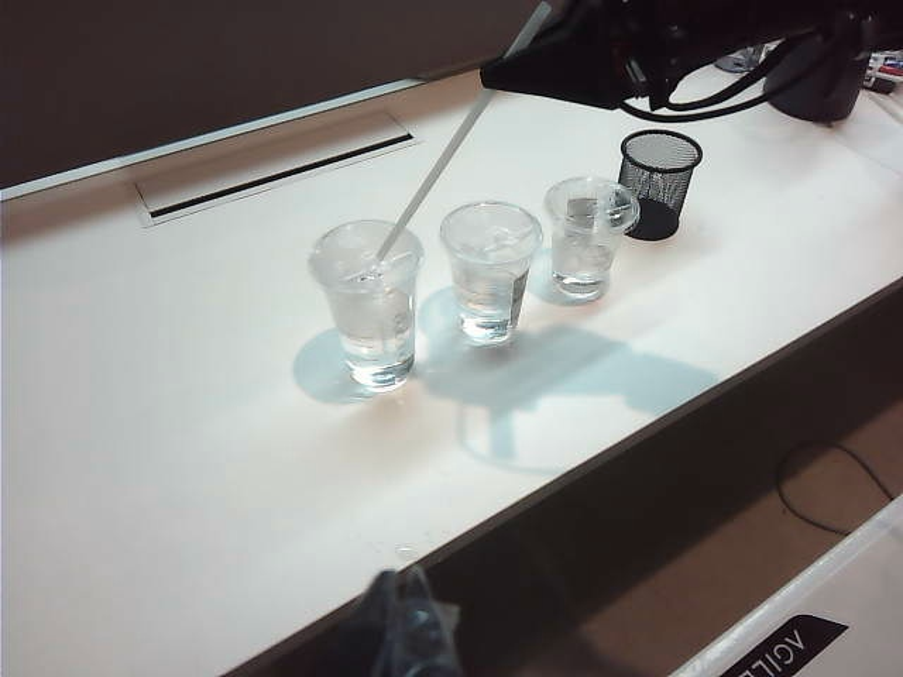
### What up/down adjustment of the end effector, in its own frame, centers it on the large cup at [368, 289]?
Down: 13.5 centimetres.

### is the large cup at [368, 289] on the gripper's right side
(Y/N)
N.

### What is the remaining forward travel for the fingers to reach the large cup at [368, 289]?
40.6 centimetres.

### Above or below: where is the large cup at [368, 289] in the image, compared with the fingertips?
Above.

